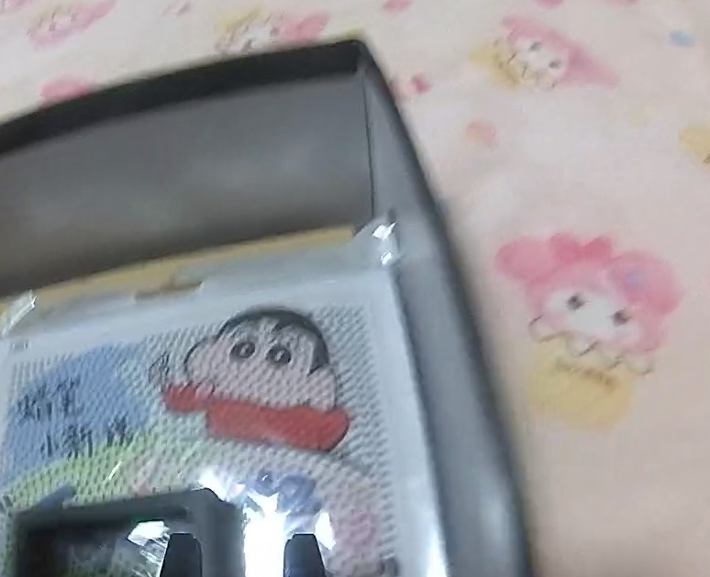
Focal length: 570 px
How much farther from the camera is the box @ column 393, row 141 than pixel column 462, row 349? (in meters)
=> roughly 0.045 m
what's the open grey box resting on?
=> the pink patterned fabric
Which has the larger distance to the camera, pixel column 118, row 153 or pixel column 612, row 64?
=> pixel column 612, row 64
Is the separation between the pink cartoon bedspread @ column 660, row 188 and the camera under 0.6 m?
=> yes
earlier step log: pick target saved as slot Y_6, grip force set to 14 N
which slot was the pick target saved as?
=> Y_6
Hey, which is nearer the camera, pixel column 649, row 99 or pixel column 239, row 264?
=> pixel column 239, row 264
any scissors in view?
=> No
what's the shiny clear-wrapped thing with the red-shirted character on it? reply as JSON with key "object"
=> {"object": "plastic-wrapped cartoon picture pack"}
